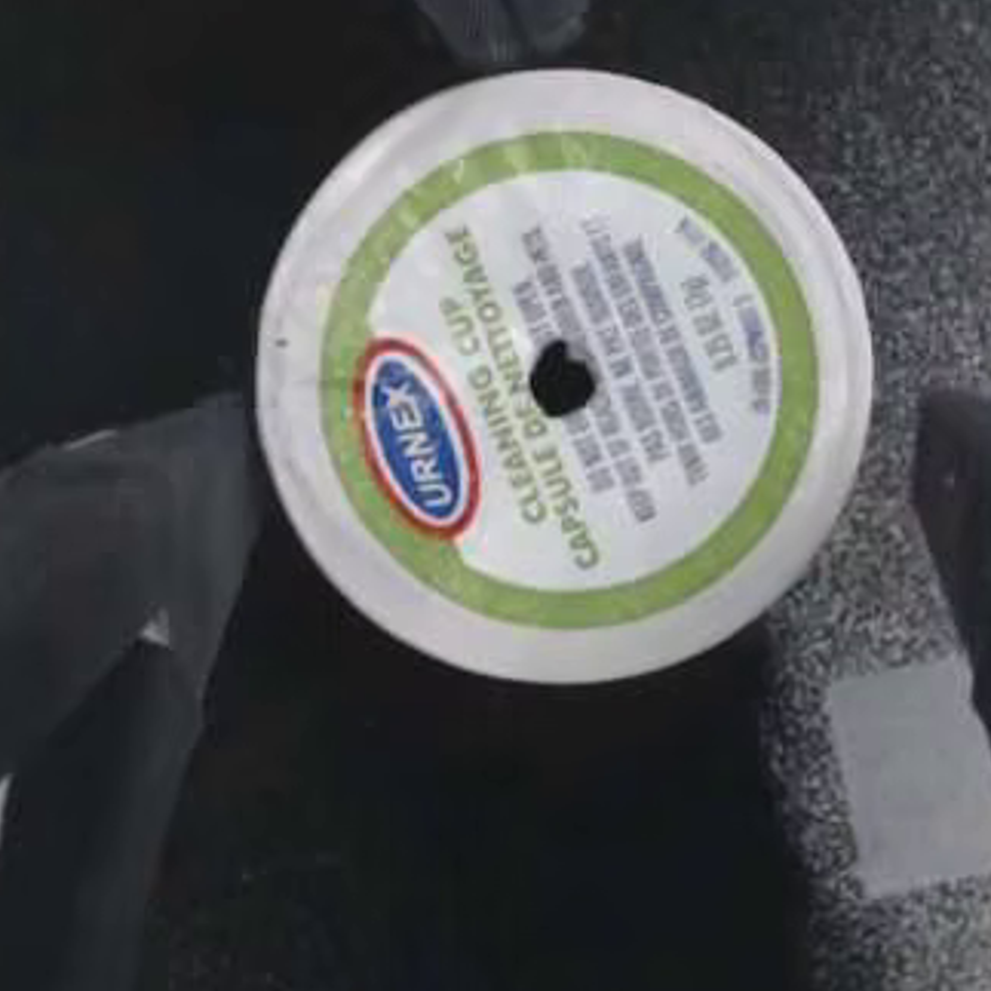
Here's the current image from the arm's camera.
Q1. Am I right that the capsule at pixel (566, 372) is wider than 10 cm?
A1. no

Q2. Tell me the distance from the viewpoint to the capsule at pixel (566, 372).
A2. 15.8 cm

